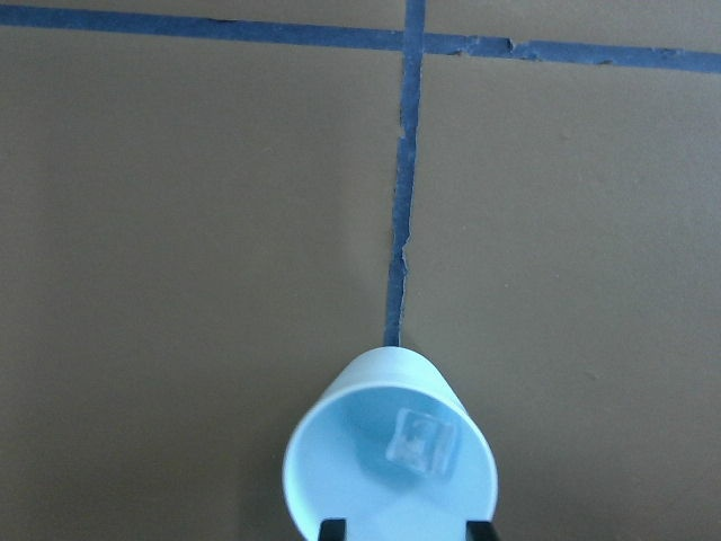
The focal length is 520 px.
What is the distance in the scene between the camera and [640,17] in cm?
25.8

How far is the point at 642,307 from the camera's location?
27.0 cm

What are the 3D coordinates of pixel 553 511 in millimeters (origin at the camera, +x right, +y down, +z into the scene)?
(103, 130, 278)

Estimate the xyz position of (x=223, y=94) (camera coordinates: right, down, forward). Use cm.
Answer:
(-6.8, -8.6, 25.7)

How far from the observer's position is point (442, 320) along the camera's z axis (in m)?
0.269

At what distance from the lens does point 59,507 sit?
0.893 ft

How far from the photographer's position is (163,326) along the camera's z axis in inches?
10.47

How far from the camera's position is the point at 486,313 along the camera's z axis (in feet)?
0.882

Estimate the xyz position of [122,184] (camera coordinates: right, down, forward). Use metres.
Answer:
(-0.119, -0.042, 0.259)

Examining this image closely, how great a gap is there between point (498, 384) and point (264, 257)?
138mm

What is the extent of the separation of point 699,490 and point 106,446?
0.316 metres

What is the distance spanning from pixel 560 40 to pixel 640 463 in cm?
22.4

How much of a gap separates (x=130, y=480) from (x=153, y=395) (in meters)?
0.048

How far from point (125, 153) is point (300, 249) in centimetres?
9.8

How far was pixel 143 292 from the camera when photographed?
0.264m

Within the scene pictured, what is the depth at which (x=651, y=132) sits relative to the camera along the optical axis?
26.3 cm

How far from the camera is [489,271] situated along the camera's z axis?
267mm

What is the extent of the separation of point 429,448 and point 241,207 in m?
0.151
